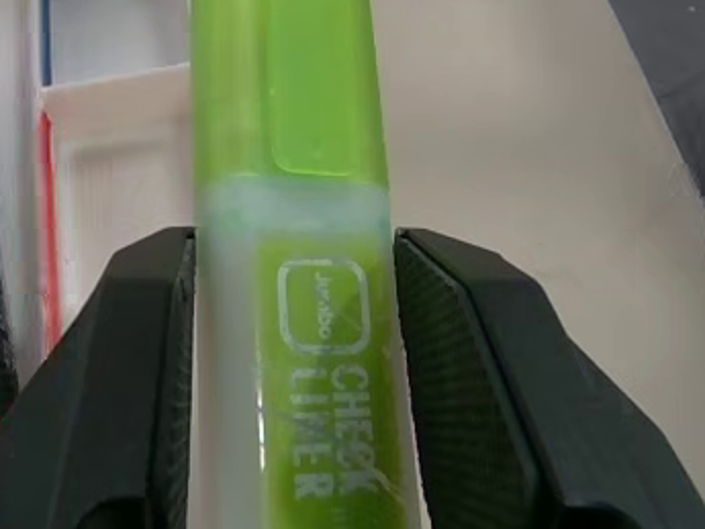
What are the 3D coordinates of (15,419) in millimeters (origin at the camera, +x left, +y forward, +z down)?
(27, 63, 13)

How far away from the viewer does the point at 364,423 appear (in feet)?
0.29

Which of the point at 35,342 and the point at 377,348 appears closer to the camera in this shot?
the point at 377,348

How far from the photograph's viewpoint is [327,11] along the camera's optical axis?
0.11 metres

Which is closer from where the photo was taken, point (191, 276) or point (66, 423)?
point (66, 423)

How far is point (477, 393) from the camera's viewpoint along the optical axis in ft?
0.24

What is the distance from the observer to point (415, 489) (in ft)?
0.29

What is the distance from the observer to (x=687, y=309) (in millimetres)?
158

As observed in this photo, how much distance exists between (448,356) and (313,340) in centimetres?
1.6

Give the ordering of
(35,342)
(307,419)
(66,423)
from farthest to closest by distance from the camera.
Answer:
(35,342)
(307,419)
(66,423)

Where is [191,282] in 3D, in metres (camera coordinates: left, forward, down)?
(0.019, 0.092, 0.002)

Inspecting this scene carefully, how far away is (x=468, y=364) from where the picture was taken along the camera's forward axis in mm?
75

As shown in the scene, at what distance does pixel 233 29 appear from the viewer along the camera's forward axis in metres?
0.10

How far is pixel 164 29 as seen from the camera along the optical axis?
0.19 m

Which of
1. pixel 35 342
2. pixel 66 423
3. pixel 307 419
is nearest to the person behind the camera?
pixel 66 423

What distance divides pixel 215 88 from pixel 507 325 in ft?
0.16

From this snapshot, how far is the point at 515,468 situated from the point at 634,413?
0.037ft

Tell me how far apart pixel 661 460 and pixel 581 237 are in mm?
104

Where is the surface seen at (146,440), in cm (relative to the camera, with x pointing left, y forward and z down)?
(1.6, 6.2, 1.4)

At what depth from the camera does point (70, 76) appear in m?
0.18

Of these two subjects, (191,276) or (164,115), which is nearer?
(191,276)

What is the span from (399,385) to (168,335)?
3.0cm
